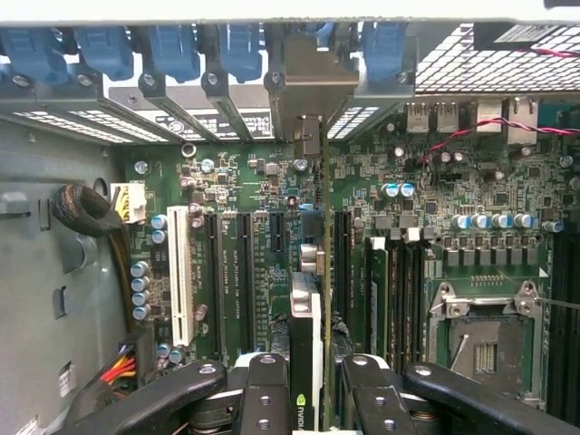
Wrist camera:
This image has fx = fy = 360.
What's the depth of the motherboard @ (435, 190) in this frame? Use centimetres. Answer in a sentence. It's about 22.7 centimetres away.
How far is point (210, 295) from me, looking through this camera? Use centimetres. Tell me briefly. Approximately 22.8 centimetres.
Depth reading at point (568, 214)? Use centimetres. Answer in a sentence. It's roughly 22.9 centimetres from the lens.
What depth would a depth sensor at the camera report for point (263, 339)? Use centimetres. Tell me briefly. About 23.4 centimetres.
